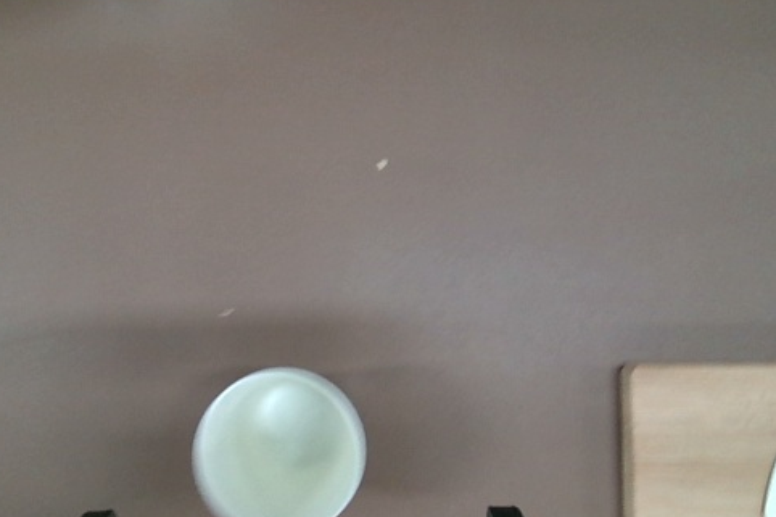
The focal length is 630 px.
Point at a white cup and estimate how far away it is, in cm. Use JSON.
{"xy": [280, 440], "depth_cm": 36.1}
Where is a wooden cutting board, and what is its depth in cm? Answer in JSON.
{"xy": [702, 426], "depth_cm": 33.7}
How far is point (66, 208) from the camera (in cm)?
37.9
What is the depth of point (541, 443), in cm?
35.6
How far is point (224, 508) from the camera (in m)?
0.288
